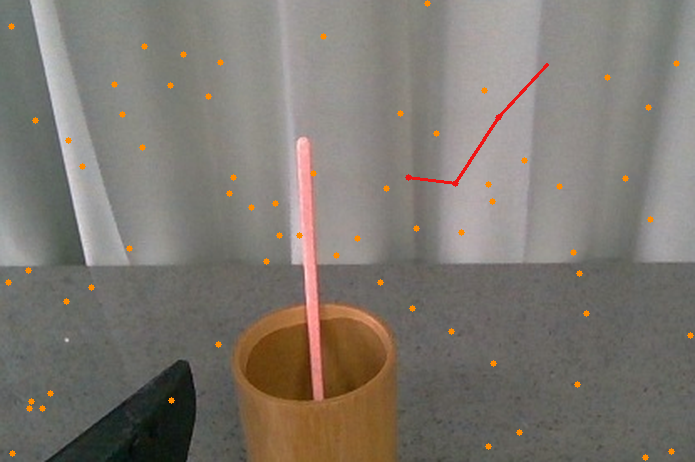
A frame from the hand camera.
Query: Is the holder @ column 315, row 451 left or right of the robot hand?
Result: Left.
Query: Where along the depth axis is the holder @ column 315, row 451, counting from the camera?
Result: 319 mm.
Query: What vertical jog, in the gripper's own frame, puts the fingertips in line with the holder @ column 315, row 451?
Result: Down 181 mm.
